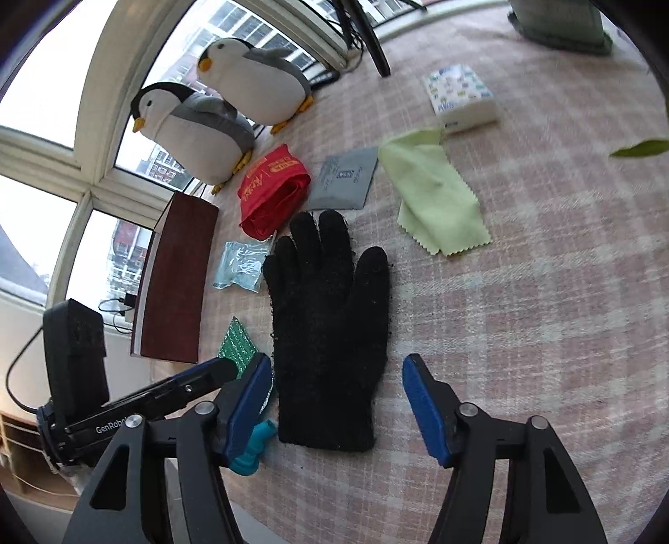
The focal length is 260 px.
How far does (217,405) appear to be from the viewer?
0.077 m

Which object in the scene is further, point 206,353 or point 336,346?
point 206,353

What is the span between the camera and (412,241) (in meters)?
0.184

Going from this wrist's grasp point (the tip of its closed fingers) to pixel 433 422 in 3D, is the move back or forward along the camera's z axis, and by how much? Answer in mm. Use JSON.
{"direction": "back", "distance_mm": 56}

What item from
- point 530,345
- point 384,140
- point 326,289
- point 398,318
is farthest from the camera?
point 384,140

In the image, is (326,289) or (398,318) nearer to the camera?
(398,318)

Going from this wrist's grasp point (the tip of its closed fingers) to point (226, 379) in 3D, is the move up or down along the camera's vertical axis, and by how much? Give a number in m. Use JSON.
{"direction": "down", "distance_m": 0.026}

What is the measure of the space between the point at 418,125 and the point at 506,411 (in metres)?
0.245

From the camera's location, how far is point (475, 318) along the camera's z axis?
0.142 m

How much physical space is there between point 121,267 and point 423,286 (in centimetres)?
274.3

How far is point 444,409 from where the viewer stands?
0.246 feet

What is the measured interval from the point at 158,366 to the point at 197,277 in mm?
367

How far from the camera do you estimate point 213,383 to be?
0.155m

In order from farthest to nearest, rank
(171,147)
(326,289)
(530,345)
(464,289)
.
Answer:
(171,147), (326,289), (464,289), (530,345)

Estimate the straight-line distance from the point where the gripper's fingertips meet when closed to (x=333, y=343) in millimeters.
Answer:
51

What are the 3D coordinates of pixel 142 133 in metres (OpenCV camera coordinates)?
(-0.389, -0.316, 0.336)

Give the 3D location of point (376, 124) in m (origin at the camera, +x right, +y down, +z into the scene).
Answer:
(0.045, -0.182, 0.238)

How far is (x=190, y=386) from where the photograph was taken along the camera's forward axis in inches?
5.53

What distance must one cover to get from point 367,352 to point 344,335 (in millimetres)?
20

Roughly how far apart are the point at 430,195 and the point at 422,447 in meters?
0.172

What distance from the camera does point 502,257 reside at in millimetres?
137

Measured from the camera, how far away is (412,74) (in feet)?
0.727

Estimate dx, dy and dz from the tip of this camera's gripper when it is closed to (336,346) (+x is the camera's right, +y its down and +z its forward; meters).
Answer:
(0.000, 0.002, 0.049)

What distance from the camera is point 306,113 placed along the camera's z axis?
349mm

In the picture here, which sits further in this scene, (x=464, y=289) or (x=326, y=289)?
(x=326, y=289)

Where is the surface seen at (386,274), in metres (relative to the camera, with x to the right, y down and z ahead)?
(0.036, -0.011, 0.180)

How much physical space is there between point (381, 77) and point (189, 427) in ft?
1.295
